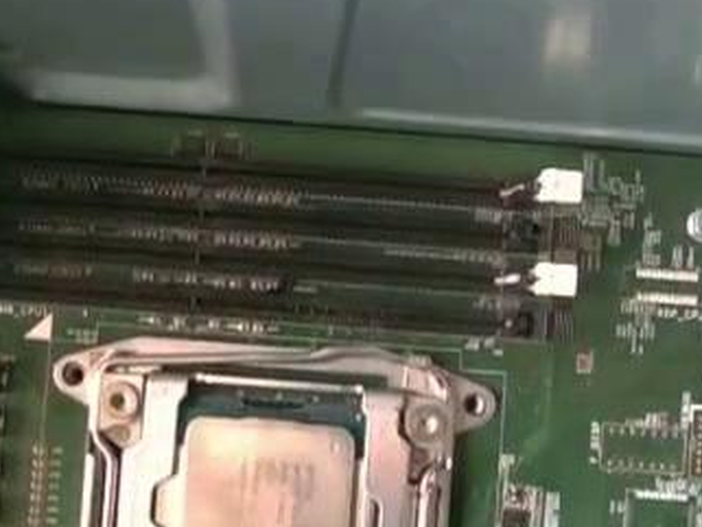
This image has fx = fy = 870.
What's the depth of the green motherboard located at <665, 434> in this frame? Round it.
Answer:
around 21 cm
Tell me how far into the scene the silvery cpu cover located at <436, 484> sits, measured from the camera. Round it.
Answer:
around 20 cm
i need the depth for the point at <9, 226>
Round it.
Answer:
around 20 cm
